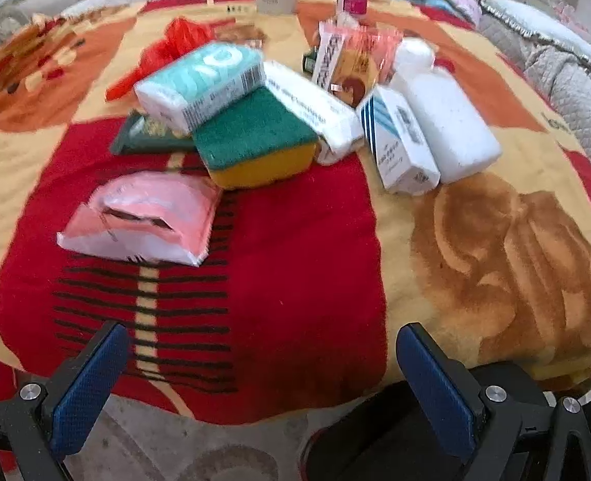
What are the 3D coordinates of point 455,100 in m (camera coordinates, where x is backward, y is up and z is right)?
(-0.204, 0.105, 0.124)

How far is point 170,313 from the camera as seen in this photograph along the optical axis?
6.07 inches

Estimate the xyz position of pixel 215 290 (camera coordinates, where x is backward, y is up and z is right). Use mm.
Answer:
(-159, -26, -41)

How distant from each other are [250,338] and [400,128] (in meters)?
0.149

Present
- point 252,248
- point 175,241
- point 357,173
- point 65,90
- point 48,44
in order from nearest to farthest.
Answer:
1. point 175,241
2. point 252,248
3. point 357,173
4. point 65,90
5. point 48,44

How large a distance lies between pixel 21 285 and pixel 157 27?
0.421 m

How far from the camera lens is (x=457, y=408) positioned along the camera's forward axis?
6.9cm

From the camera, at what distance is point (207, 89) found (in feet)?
0.552

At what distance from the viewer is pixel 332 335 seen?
0.494 ft

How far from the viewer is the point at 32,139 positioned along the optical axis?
0.230 m

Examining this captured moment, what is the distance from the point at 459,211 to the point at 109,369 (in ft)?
0.704

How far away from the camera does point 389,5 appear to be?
1.518 feet

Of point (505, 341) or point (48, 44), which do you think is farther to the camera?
point (48, 44)

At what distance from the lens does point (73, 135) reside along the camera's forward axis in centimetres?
23.2

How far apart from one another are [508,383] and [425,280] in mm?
80

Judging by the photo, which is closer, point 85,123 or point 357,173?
point 357,173

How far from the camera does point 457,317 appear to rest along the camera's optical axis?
0.510 ft

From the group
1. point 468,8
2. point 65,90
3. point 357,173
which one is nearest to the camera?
point 357,173

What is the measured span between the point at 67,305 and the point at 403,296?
0.192 meters

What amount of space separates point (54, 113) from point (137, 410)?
56.3cm

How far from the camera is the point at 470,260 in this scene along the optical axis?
174 millimetres

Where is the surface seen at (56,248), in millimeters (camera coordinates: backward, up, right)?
(-168, -5, -158)

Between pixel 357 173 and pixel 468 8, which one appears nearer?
pixel 357 173
